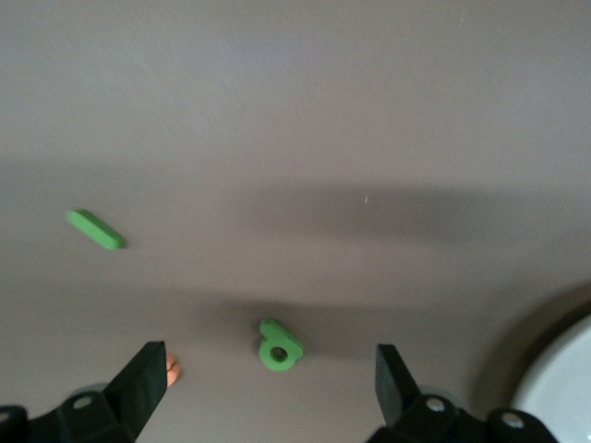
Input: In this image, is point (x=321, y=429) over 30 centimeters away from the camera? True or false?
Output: False
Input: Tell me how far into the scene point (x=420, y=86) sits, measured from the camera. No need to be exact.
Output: Looks like 19 centimeters.
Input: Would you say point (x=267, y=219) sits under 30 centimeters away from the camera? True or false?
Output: True
